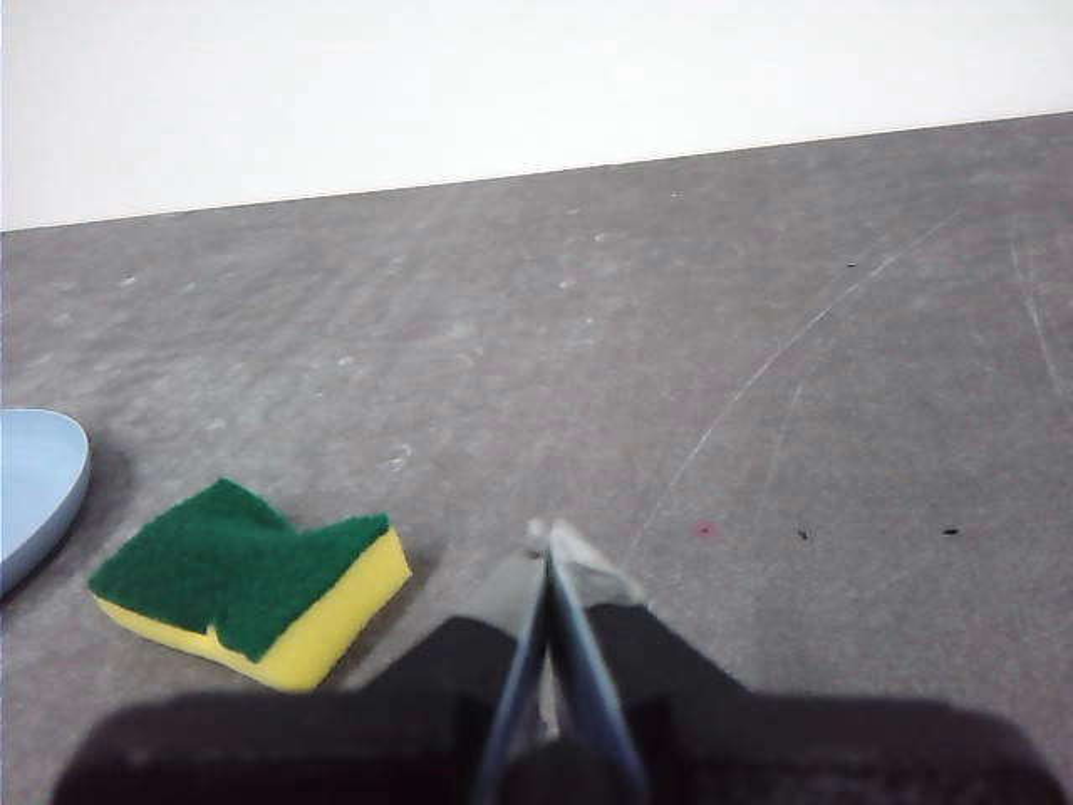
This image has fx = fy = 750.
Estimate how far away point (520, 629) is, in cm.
9.4
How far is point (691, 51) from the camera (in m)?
0.70
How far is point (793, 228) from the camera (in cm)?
55.4
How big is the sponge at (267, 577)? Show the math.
True size ≈ 10.0 cm
Edge pixels: (144, 528), (369, 617)
Size in pixels = √((369 - 144)² + (617 - 528)²) = 242 px
